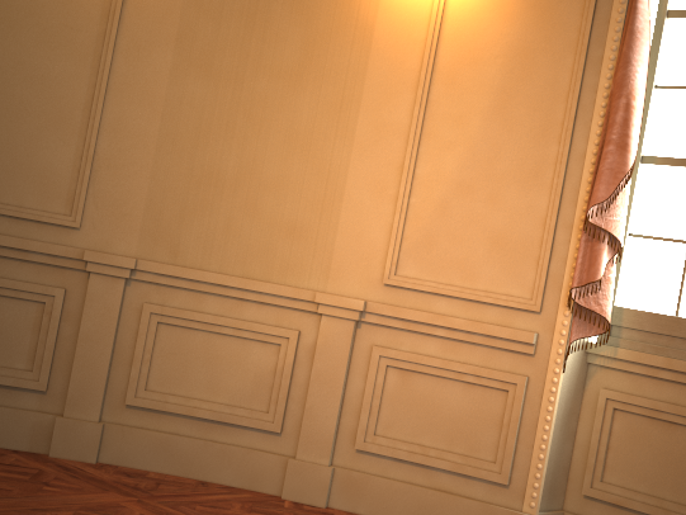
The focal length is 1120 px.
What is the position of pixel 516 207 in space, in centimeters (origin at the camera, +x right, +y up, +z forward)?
(72, 21, 460)

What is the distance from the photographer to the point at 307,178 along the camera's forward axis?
16.1 feet

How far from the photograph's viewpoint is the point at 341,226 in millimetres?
4857

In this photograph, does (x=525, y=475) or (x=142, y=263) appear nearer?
(x=525, y=475)

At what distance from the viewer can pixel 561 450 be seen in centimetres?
459

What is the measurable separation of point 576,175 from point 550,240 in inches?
11.1

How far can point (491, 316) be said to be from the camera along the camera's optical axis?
461 cm

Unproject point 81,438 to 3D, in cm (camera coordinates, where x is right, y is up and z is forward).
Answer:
(-110, -77, 488)

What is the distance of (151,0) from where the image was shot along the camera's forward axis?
4.97 metres

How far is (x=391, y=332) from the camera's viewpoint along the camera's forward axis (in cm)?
477

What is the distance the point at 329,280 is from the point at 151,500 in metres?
1.17

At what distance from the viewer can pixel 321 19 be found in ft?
16.2

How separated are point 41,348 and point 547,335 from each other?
2.15 metres

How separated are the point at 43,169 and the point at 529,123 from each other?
6.80ft

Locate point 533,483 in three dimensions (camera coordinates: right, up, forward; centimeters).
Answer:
(76, -91, 445)

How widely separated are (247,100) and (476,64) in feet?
3.31

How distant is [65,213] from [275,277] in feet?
3.07

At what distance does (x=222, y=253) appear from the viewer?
4946mm

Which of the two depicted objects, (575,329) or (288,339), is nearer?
(575,329)

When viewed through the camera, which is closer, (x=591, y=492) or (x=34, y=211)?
(x=591, y=492)

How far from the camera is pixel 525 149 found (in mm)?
4612
